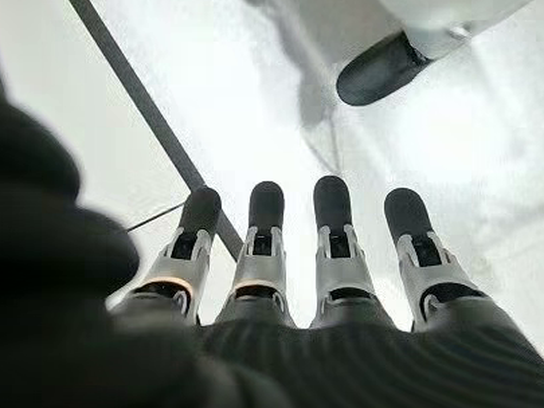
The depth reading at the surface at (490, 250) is 50.6 centimeters.
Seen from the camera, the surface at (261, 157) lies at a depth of 55.8 centimeters.
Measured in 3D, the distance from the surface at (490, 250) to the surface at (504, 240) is 1.9 centimeters.
